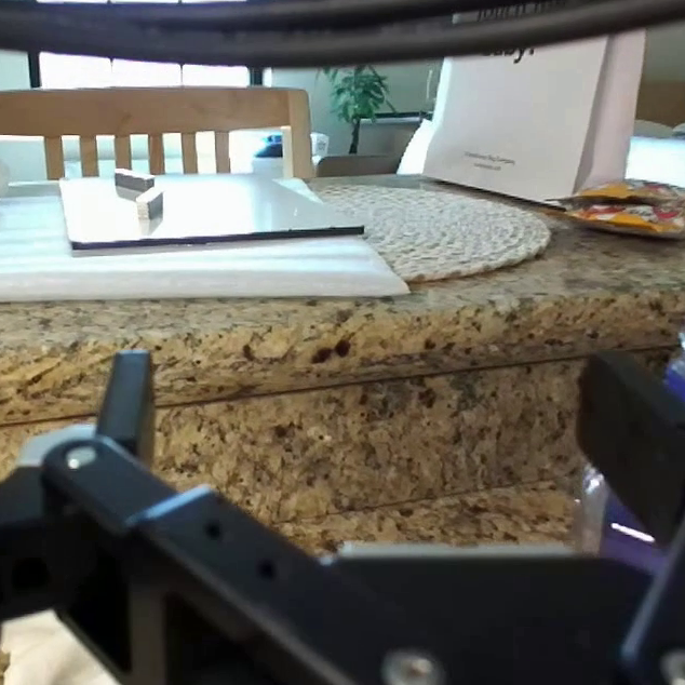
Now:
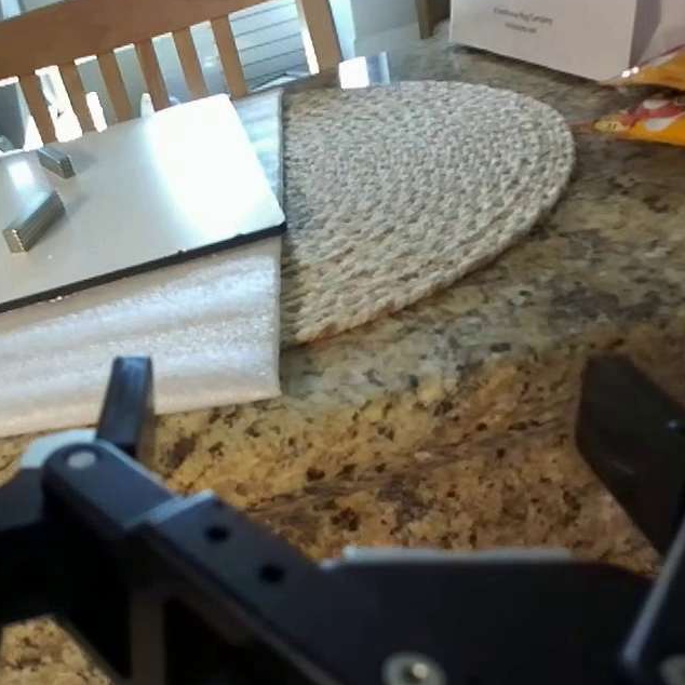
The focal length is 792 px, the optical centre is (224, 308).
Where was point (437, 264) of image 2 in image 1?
[480, 259]
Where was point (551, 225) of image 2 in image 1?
[546, 255]
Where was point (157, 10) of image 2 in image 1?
[173, 112]
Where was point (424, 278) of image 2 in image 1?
[474, 263]
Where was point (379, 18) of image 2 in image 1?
hidden
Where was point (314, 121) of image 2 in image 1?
[338, 196]
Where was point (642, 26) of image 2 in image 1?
[582, 169]
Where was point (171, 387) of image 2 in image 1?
[332, 278]
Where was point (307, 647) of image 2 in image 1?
on the gripper
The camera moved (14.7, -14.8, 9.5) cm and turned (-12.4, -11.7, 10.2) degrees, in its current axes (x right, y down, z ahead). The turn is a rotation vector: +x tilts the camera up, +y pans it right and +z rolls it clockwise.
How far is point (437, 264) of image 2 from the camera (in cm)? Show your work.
Same point in image 1: (480, 259)
Lens distortion: small
With the camera's turn undone = (480, 259) rotated by (12.4, 11.7, -10.2) degrees = (660, 1)
Disparity in y = 1 - 264 = -263 px
Pixels from centre = 1 - 308 = -307 px
Depth = (focal length × move down - pixels from centre × move ahead) / disparity = (792 × (-14.8) - (-307) × 9.5) / (-263) = (-11721.6 - (-2916.5)) / (-263) = -8805.1 / (-263) = 33.5 cm
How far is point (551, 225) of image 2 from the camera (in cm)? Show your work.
Same point in image 1: (546, 255)
Lens distortion: small
With the camera's turn undone = (546, 255) rotated by (12.4, 11.7, -10.2) degrees = (743, -23)
Disparity in y = -23 - 225 = -248 px
Pixels from centre = -23 - 308 = -331 px
Depth = (focal length × move down - pixels from centre × move ahead) / disparity = (792 × (-14.8) - (-331) × 9.5) / (-248) = (-11721.6 - (-3144.5)) / (-248) = -8577.1 / (-248) = 34.6 cm
